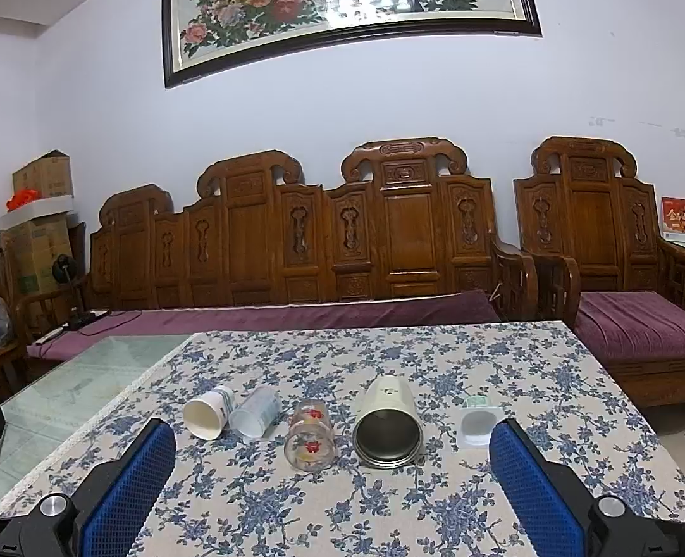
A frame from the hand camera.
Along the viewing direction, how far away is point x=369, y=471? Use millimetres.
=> 460
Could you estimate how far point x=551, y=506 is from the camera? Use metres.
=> 0.070
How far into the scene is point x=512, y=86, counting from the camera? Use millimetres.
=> 1427
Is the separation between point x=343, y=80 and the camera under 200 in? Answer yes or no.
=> yes
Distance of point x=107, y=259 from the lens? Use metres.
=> 1.916
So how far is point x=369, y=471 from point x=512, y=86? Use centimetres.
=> 161.6
